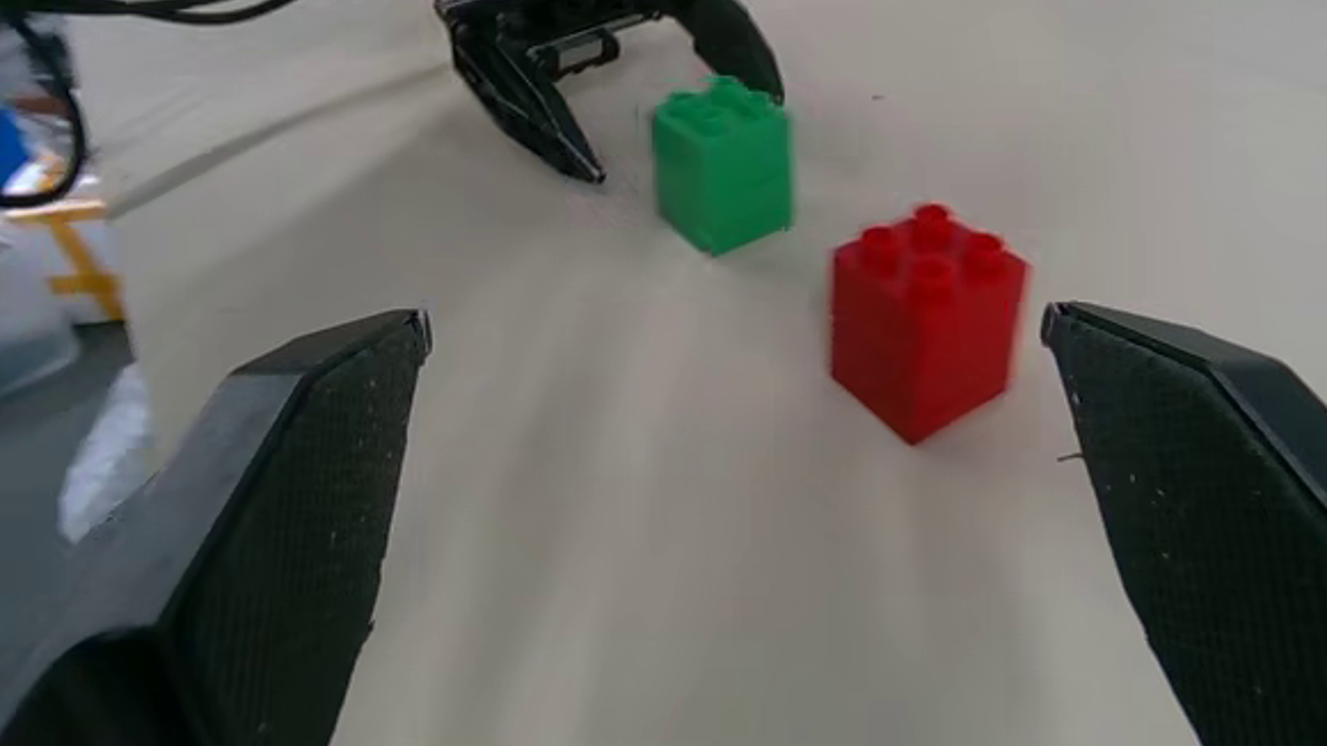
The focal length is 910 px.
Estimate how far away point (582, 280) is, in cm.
26.1
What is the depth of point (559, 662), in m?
0.162
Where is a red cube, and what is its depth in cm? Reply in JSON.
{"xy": [927, 289], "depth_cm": 18.3}
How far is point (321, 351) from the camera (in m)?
0.080
